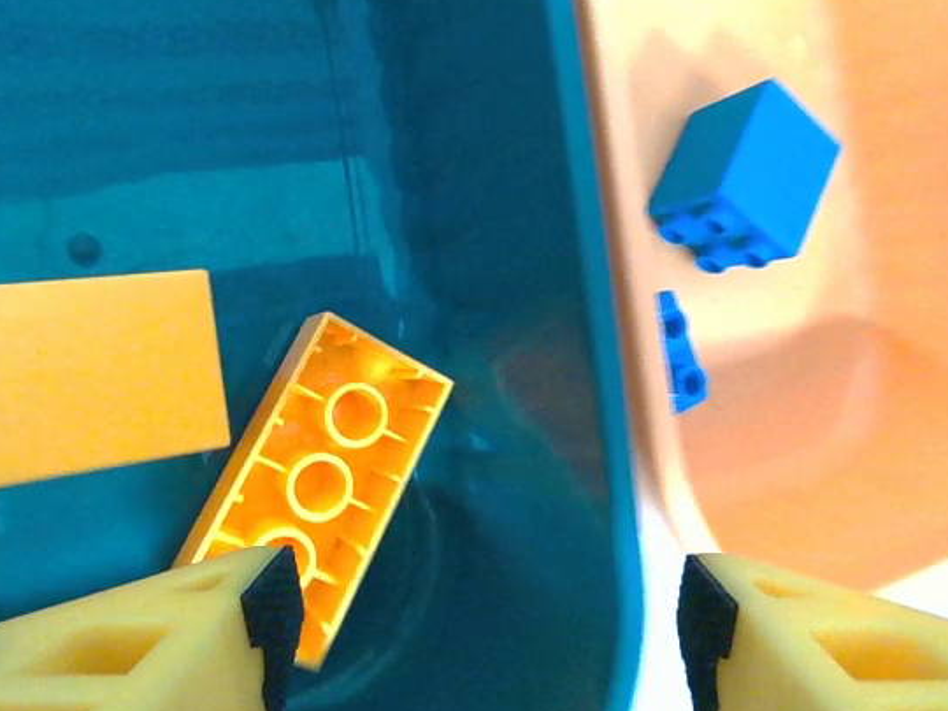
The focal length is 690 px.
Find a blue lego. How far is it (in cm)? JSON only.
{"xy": [748, 169], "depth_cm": 18.1}
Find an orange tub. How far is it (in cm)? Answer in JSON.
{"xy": [873, 432], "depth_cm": 23.4}
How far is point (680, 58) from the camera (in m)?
0.215
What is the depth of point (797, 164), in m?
0.189
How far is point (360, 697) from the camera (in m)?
0.154
